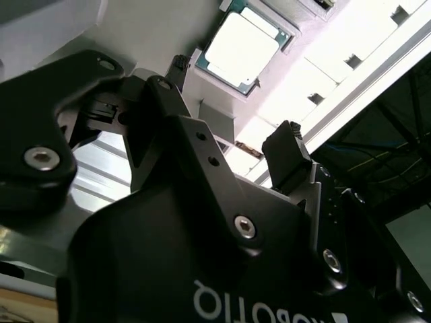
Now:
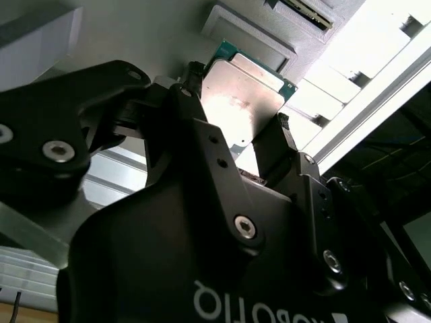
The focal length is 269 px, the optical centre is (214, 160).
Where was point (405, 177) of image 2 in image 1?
[386, 181]
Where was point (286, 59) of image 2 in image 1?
[291, 36]
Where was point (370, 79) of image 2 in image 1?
[361, 61]
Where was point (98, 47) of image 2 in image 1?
[124, 13]
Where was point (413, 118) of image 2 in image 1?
[395, 123]
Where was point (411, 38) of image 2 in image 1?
[399, 25]
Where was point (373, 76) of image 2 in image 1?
[364, 58]
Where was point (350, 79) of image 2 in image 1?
[344, 61]
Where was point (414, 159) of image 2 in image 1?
[396, 163]
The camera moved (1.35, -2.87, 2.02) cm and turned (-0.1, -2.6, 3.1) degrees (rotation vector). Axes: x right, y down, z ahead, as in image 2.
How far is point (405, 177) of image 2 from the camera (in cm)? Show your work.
Match in image 1: (386, 181)
Lens distortion: small
Without the rotation = (386, 181) rotated by (0.1, 2.6, -3.1) degrees = (405, 171)
Shift in y = 171 - 177 = -6 px, too small to triangulate
Estimated depth ≈ 133.5 cm
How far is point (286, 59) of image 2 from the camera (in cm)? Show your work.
Match in image 1: (291, 36)
Lens distortion: small
Without the rotation = (291, 36) rotated by (0.1, 2.6, -3.1) degrees = (297, 29)
Shift in y = 29 - 59 = -30 px
Pixels from centre = 29 - 160 = -131 px
Depth = (focal length * move down - pixels from centre * move ahead) / shift = (269 * (-2.87) - (-131) * 2.02) / (-30) = (-772.03 - (-264.62)) / (-30) = -507.41 / (-30) = 16.9 cm
